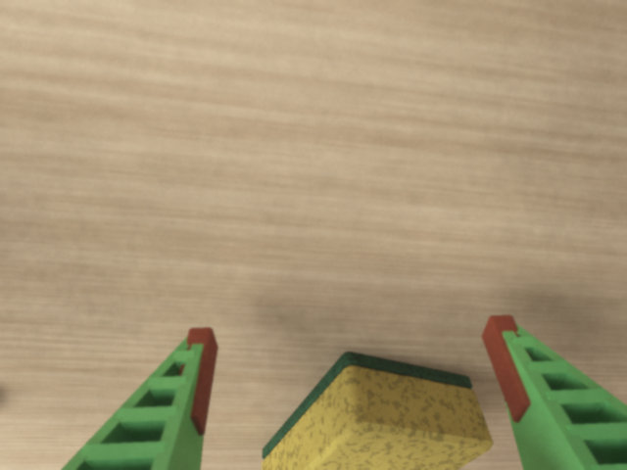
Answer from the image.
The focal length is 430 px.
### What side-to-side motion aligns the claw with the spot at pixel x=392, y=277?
Right 18mm

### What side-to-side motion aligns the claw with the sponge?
Right 15mm

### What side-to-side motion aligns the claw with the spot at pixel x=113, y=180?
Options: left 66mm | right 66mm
left 66mm

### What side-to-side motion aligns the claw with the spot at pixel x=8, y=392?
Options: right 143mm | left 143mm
left 143mm

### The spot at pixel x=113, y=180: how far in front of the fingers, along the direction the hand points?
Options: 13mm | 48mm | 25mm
25mm

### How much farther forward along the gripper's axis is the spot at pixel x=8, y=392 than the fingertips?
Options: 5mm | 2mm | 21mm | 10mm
21mm

